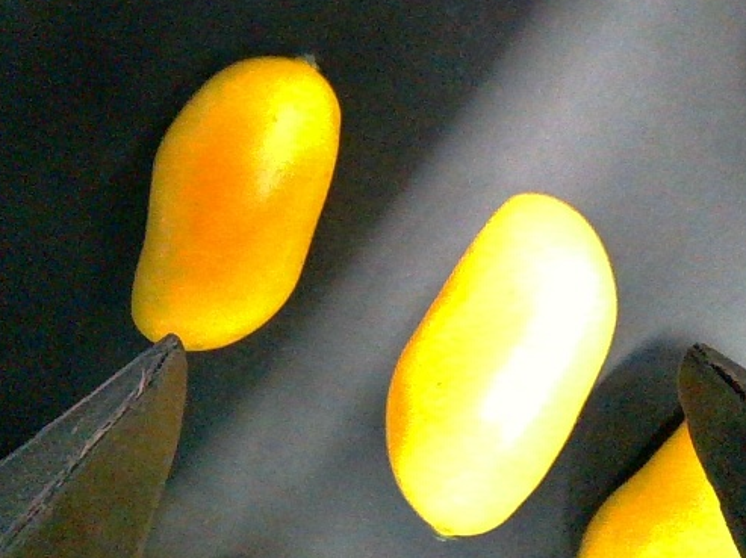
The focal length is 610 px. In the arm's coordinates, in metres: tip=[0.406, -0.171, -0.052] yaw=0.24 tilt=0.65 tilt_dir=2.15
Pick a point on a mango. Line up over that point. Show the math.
Mango: pixel (501, 363)
Where the gripper would land: (478, 322)
Error right in the image ~ 0.007 m
Error up in the image ~ -0.012 m
Image right, in the arm's axes = (cos(yaw), sin(yaw)) = (cos(0.24), sin(0.24)) = (0.971, 0.238)
Image up, in the arm's axes = (-sin(yaw), cos(yaw)) = (-0.238, 0.971)
Move = error right * image right + error up * image up = 0.007 * (0.971, 0.238) + (-0.012) * (-0.238, 0.971) = (0.010, -0.010) m
New position = tip + move = (0.406, -0.171) + (0.010, -0.010) = (0.416, -0.181) m
Length of the move = sqrt(0.010**2 + (-0.010)**2) = 0.014 m
Already lined up (within 0.02 m)? 0.014 < 0.02, so yes
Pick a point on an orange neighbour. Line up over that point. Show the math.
Orange neighbour: pixel (239, 204)
Where the gripper would land: (478, 322)
Error right in the image ~ -0.080 m
Error up in the image ~ 0.037 m
Image right, in the arm's axes = (cos(yaw), sin(yaw)) = (cos(0.24), sin(0.24)) = (0.971, 0.238)
Image up, in the arm's axes = (-sin(yaw), cos(yaw)) = (-0.238, 0.971)
Move = error right * image right + error up * image up = -0.080 * (0.971, 0.238) + 0.037 * (-0.238, 0.971) = (-0.086, 0.017) m
New position = tip + move = (0.406, -0.171) + (-0.086, 0.017) = (0.320, -0.154) m
Length of the move = sqrt((-0.086)**2 + 0.017**2) = 0.088 m
Already lined up (within 0.02 m)? 0.088 >= 0.02, so no
